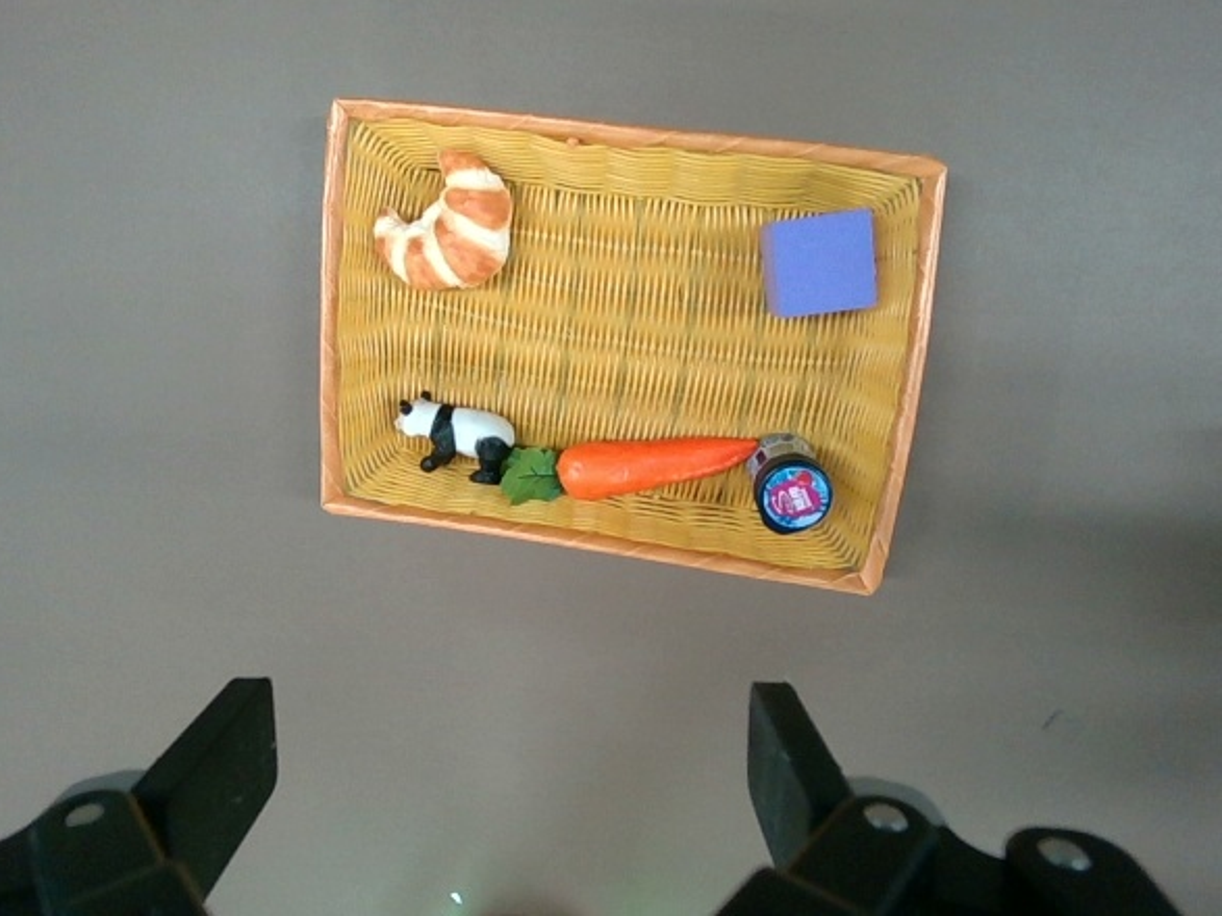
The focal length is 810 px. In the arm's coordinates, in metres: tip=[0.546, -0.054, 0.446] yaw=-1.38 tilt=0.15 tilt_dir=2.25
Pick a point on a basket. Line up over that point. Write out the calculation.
Basket: pixel (623, 327)
Spot straight below the gripper: (625, 415)
Error right in the picture ≈ -0.002 m
Error up in the picture ≈ 0.065 m
Picture right, in the arm's axes = (cos(yaw), sin(yaw)) = (cos(-1.38), sin(-1.38)) = (0.190, -0.982)
Picture up, in the arm's axes = (-sin(yaw), cos(yaw)) = (0.982, 0.190)
Move = error right · picture right + error up · picture up = -0.002 · (0.190, -0.982) + 0.065 · (0.982, 0.190) = (0.063, 0.014) m
New position = tip + move = (0.546, -0.054) + (0.063, 0.014) = (0.609, -0.040) m
Length of the move = √(0.063² + 0.014²) = 0.065 m
Lined up to begin with (within 0.02 m)? 0.065 ≥ 0.02, so no
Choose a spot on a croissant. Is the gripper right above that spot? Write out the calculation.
Croissant: pixel (456, 248)
Spot straight below the gripper: (625, 415)
Error right in the picture ≈ -0.110 m
Error up in the picture ≈ 0.121 m
Picture right, in the arm's axes = (cos(yaw), sin(yaw)) = (cos(-1.38), sin(-1.38)) = (0.190, -0.982)
Picture up, in the arm's axes = (-sin(yaw), cos(yaw)) = (0.982, 0.190)
Move = error right · picture right + error up · picture up = -0.110 · (0.190, -0.982) + 0.121 · (0.982, 0.190) = (0.098, 0.131) m
New position = tip + move = (0.546, -0.054) + (0.098, 0.131) = (0.644, 0.077) m
Length of the move = √(0.098² + 0.131²) = 0.164 m
Lined up (within 0.02 m)? 0.164 ≥ 0.02, so no
